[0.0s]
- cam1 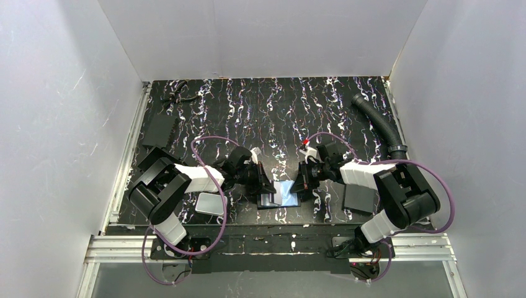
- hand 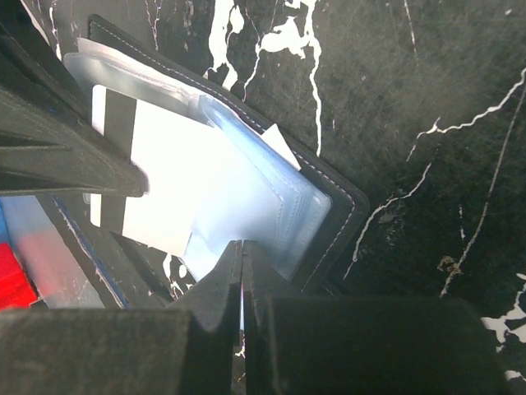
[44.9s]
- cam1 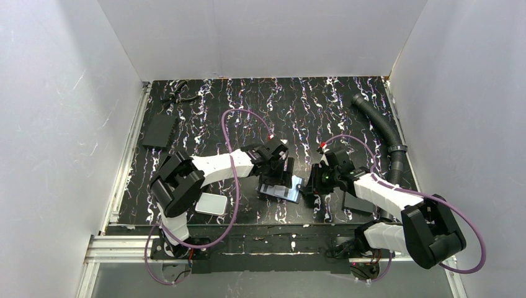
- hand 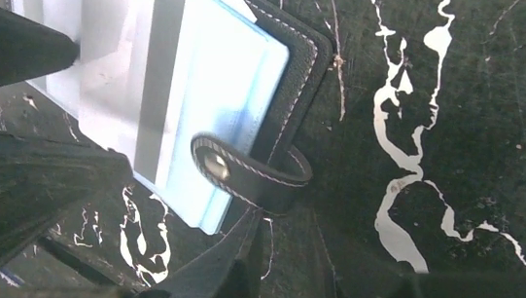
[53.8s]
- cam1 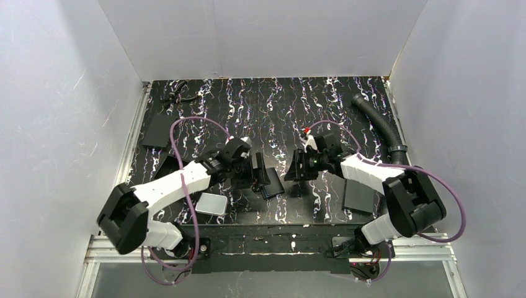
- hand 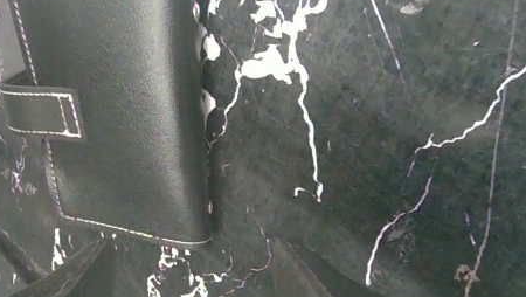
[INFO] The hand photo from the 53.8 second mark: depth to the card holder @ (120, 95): 18 centimetres.
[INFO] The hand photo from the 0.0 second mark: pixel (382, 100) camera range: 10 centimetres.
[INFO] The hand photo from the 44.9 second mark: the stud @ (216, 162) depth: 14 centimetres.
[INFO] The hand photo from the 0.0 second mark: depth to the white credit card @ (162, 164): 16 centimetres.
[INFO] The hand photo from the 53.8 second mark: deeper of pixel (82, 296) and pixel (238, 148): Pixel (238, 148).
